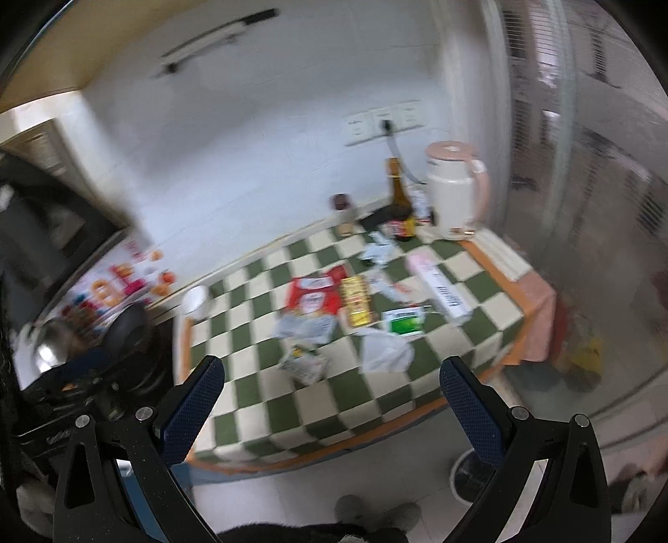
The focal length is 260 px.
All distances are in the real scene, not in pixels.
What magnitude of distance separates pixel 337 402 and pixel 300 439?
12.1 cm

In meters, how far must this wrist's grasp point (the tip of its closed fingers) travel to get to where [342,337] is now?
0.439

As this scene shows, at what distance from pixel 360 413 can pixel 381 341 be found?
0.158 meters

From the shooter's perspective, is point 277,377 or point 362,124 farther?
point 362,124

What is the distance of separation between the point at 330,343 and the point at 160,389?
538 mm

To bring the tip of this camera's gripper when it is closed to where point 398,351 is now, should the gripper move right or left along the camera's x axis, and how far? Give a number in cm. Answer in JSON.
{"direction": "right", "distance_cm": 13.2}

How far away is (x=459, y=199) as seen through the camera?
555 millimetres

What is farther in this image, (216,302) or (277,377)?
(216,302)

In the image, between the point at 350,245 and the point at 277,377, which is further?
the point at 350,245

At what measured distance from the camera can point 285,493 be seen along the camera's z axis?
917 millimetres

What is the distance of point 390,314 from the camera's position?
0.565m

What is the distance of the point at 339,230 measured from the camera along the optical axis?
32.21 inches

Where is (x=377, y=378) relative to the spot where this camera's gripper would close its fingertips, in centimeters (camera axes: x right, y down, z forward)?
(8.6, 14.3, 34.8)

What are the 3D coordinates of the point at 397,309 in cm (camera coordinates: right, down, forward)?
(14.7, 5.2, 57.0)

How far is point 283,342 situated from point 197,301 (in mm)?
369

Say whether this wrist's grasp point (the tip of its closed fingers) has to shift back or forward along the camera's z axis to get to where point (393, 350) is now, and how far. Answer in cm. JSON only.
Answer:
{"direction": "forward", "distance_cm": 37.6}

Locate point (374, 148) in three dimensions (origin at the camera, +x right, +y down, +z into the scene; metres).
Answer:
(0.128, -0.420, 0.700)

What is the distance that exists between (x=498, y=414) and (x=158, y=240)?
85.7cm

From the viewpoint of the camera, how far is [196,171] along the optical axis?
0.572 metres

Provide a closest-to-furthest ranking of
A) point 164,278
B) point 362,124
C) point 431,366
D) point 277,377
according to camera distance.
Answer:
point 431,366 < point 277,377 < point 362,124 < point 164,278

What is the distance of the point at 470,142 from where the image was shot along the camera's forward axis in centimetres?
59.6

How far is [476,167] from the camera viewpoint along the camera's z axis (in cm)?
46.4

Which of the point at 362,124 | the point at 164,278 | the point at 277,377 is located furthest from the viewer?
the point at 164,278

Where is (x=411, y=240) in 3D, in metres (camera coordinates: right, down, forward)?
(0.226, -0.130, 0.707)

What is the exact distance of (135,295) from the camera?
741mm

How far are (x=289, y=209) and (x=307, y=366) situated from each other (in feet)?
1.562

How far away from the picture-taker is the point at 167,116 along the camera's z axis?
17.13 inches
